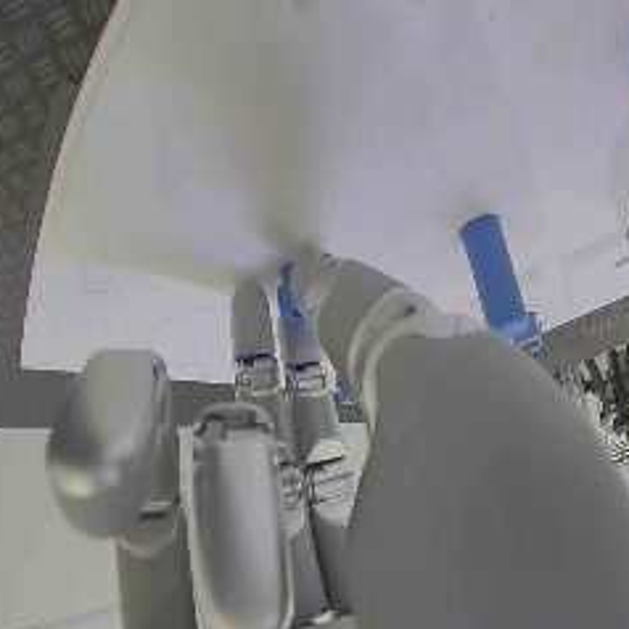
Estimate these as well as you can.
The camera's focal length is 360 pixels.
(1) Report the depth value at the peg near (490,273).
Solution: 11.9 centimeters
